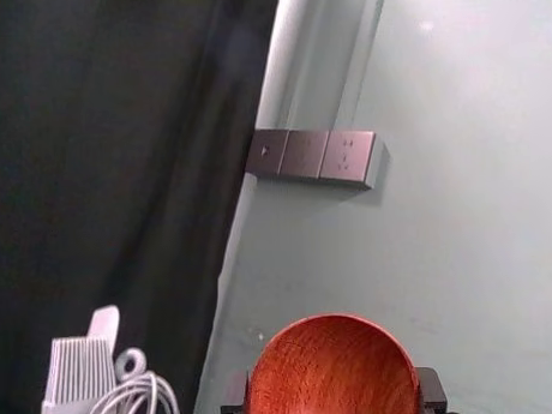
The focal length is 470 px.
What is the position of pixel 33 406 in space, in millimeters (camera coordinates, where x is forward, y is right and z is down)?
(772, -392, 323)

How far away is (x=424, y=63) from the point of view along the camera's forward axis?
2.553 feet

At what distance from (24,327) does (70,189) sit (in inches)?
9.01

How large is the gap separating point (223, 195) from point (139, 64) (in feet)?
0.89

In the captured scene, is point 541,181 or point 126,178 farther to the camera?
point 126,178

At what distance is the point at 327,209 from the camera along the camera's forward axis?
0.82 m

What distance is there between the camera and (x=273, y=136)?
34.67 inches

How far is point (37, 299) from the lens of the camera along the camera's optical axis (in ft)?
2.50

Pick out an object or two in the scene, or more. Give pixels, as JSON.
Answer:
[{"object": "bowl", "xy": [334, 406]}]

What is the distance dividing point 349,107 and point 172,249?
0.41 meters

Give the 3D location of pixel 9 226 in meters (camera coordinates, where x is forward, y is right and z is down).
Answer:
(0.728, -0.402, 0.029)

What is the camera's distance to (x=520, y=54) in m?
0.69

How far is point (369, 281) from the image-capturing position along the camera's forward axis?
0.74 m

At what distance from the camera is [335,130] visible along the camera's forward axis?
0.85 m

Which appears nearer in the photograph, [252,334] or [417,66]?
[417,66]

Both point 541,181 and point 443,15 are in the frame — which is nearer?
point 541,181

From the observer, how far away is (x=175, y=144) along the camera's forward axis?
2.844 ft

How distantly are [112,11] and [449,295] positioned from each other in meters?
0.69
